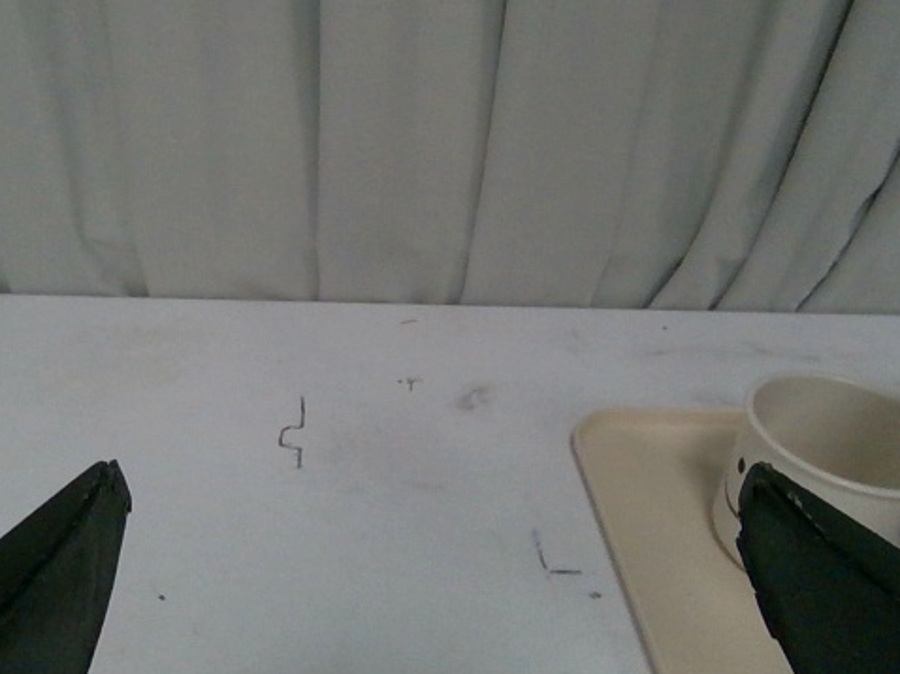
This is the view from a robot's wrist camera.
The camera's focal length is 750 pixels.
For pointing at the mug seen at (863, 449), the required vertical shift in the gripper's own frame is down.
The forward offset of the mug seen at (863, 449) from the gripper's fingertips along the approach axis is 9.1 inches.
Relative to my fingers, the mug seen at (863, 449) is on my right.
